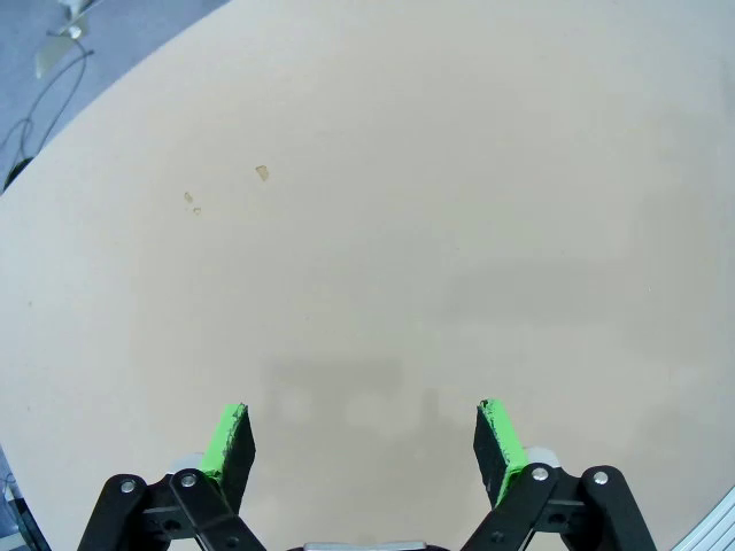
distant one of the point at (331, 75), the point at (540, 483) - the point at (331, 75)
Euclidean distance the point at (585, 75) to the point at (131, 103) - 37.8 centimeters
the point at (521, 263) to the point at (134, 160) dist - 30.1 centimeters
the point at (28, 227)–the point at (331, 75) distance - 31.0 centimeters
